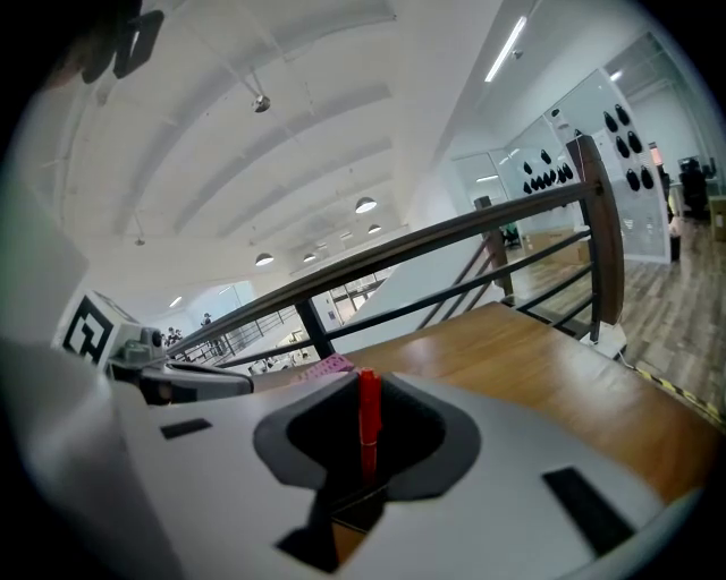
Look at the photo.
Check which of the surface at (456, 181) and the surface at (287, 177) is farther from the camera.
surface at (287, 177)

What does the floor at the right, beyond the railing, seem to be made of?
Wood or wood-look planks

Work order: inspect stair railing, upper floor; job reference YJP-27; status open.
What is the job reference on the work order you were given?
The job reference is YJP-27.

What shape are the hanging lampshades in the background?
Dome-shaped

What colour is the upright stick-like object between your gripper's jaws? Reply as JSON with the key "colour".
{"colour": "red"}

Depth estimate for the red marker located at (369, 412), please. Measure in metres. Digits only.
0.09

